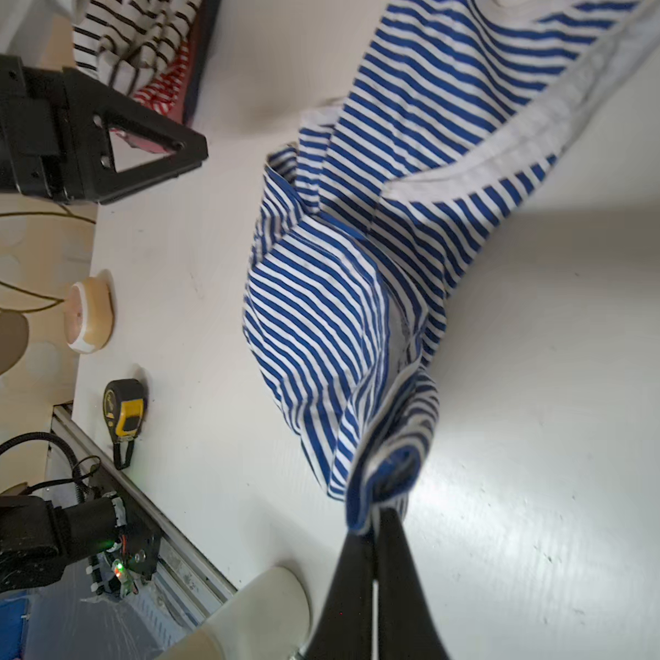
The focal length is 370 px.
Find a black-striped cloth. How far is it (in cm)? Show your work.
Position in the image: (131, 35)
Edge pixels: (73, 47), (180, 47)
Size in pixels = 180 − 73 = 107 px
Physical size ≈ 12.2 cm
Distance = focal length × physical size / size in pixels = 370 × 12.2 / 107 = 42.2 cm
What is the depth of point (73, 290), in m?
0.581
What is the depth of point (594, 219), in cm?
20.9
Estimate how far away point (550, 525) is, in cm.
21.6
